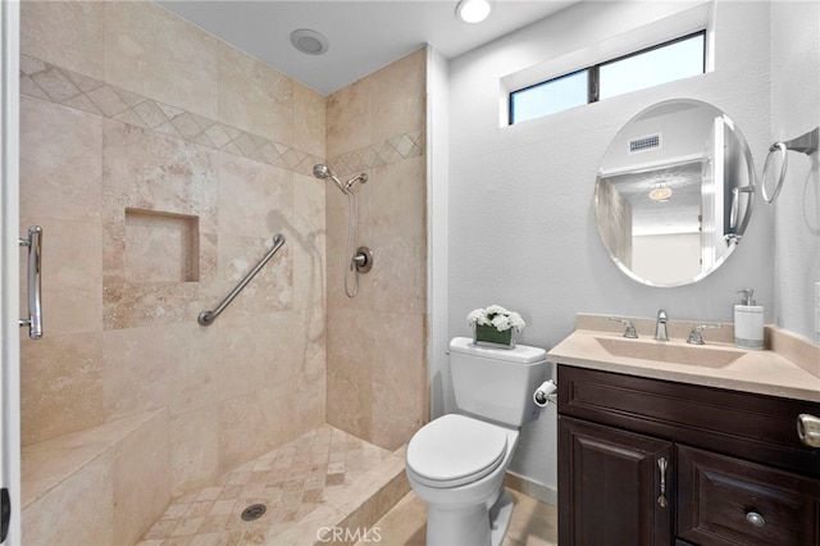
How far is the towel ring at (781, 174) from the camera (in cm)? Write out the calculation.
Opposite edges: (781, 141), (766, 203)
Physical size ≈ 20.2 cm
Apparent size = √((781 - 766)² + (203 - 141)²) = 64 px
Focal length ≈ 340 px
Distance = focal length × physical size / apparent size = 340 × 20.2 / 64 = 107.3 cm
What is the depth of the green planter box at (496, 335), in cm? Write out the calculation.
Opposite edges: (473, 333), (514, 339)
Physical size ≈ 19.7 cm
Apparent size = √((514 - 473)² + (339 - 333)²) = 41 px
Distance = focal length × physical size / apparent size = 340 × 19.7 / 41 = 163.4 cm
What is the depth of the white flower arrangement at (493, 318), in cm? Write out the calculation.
Opposite edges: (468, 313), (526, 325)
Physical size ≈ 27.6 cm
Apparent size = √((526 - 468)² + (325 - 313)²) = 59 px
Distance = focal length × physical size / apparent size = 340 × 27.6 / 59 = 159.1 cm
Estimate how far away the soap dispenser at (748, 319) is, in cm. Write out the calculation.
Opposite edges: (749, 288), (749, 349)
Physical size ≈ 21.1 cm
Apparent size = 349 - 288 = 61 px
Distance = focal length × physical size / apparent size = 340 × 21.1 / 61 = 117.6 cm
